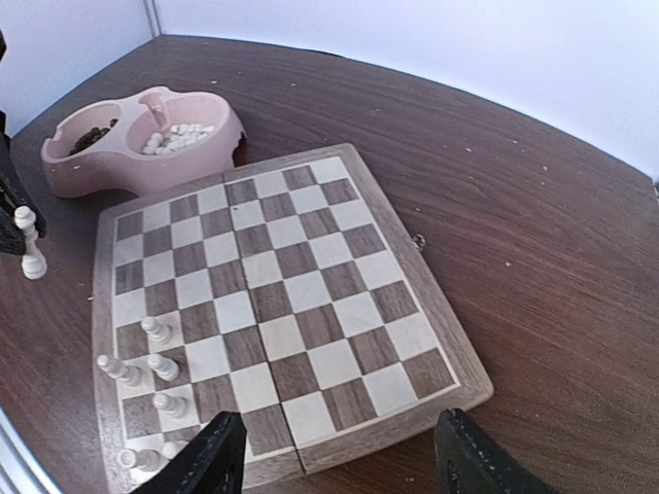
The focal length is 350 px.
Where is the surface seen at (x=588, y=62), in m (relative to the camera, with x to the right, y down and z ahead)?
(0.388, -0.278, 0.386)

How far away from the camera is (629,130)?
1.358 ft

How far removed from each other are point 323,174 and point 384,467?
26.7 cm

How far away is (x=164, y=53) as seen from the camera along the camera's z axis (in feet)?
2.053

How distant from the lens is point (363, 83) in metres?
0.507

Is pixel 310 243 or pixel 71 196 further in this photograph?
pixel 71 196

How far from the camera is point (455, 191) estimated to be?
1.208 feet

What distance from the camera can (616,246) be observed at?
32.8 centimetres

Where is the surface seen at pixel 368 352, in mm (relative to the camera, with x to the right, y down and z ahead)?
(24, 76, 238)

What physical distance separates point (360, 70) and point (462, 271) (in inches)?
15.76

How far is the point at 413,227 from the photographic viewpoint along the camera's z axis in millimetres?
336

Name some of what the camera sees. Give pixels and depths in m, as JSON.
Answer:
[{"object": "pink double bowl", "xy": [221, 139], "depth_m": 0.355}]

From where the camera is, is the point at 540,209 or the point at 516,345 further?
the point at 540,209

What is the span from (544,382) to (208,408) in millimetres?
265

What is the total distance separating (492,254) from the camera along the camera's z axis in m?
0.319

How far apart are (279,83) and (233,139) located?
0.193 m

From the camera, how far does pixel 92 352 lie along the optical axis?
0.820 feet

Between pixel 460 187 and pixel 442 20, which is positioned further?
pixel 442 20
